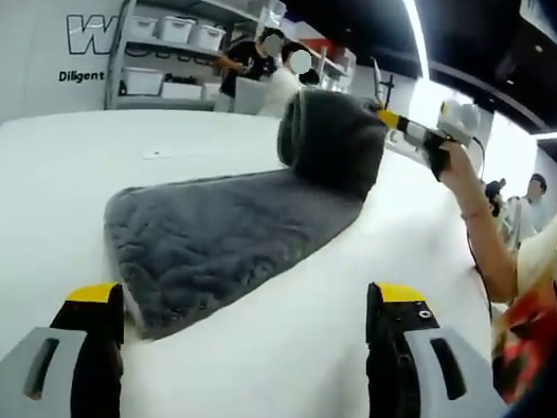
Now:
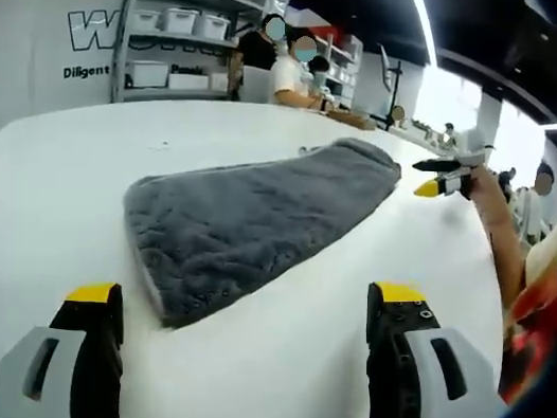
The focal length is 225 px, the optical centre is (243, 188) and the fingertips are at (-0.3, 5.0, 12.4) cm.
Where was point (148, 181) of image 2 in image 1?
[128, 192]
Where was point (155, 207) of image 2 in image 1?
[133, 221]
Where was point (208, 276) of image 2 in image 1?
[185, 290]
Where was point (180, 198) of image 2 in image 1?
[159, 211]
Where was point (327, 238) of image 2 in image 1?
[305, 251]
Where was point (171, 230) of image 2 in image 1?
[148, 244]
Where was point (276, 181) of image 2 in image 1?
[255, 194]
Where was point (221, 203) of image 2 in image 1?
[200, 216]
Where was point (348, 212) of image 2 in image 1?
[326, 224]
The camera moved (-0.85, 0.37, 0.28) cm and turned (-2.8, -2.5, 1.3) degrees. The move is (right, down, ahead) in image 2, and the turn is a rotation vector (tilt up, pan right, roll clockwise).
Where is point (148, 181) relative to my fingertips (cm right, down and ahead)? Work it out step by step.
Match in image 1: (128, 192)
Lens distortion: too large to triangulate
Estimated depth ≈ 23.5 cm
Right of the camera ≈ -10.6 cm
Down from the camera ≈ -0.8 cm
From the fingertips = (right, down, depth) - fingertips = (-10.6, -0.8, 23.5) - (-0.3, 5.0, 12.4) = (-10.3, -5.8, 11.1) cm
Would closing now pinch that exact spot? no
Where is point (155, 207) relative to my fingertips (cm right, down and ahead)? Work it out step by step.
Match in image 1: (133, 221)
Lens distortion: small
Without the rotation = (133, 221) rotated by (2.8, 2.5, -1.3) degrees = (146, 212)
Shift in x = 146 - 155 = -9 px, too small to triangulate
Estimated depth ≈ 19.4 cm
Right of the camera ≈ -8.1 cm
Down from the camera ≈ 1.8 cm
From the fingertips = (right, down, depth) - fingertips = (-8.1, 1.8, 19.4) - (-0.3, 5.0, 12.4) = (-7.8, -3.2, 7.0) cm
Would closing now pinch that exact spot? no
